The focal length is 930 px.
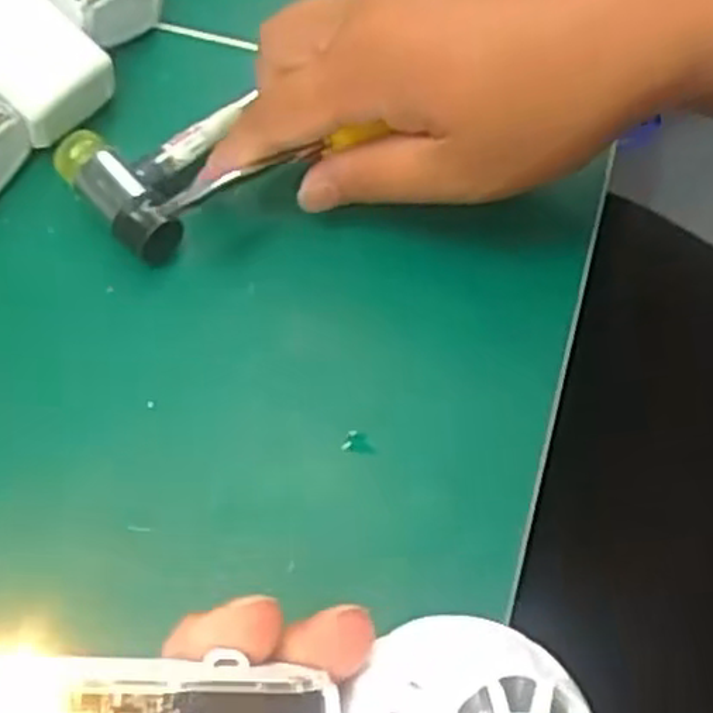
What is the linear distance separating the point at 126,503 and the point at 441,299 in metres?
0.141

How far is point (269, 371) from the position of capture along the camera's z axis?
13.53 inches

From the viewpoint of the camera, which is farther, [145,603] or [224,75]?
[224,75]

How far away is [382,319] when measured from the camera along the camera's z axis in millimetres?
356

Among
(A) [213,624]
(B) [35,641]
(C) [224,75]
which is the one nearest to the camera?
(A) [213,624]

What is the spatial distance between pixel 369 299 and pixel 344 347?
0.95 inches

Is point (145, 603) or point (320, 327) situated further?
point (320, 327)

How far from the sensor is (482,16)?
28.9 centimetres

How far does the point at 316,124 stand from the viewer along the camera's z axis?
315mm

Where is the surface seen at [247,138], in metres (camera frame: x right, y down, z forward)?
(-0.039, -0.077, 0.326)

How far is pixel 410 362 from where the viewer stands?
1.137 ft

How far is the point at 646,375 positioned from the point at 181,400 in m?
0.185

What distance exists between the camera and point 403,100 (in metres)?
0.301

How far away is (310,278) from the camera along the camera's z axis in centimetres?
36.2

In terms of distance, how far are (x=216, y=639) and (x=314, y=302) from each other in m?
0.177

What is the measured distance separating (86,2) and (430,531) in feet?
0.820

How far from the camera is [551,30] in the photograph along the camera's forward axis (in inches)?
11.36

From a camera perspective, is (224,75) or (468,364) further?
(224,75)

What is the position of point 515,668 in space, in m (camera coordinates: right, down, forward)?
(0.035, 0.070, 0.215)

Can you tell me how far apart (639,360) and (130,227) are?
209mm

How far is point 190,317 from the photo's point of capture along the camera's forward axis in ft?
1.146

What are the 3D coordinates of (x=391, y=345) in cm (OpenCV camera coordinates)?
(1.2, -0.4, 35.0)

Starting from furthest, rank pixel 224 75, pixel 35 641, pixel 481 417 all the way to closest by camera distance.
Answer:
1. pixel 224 75
2. pixel 481 417
3. pixel 35 641
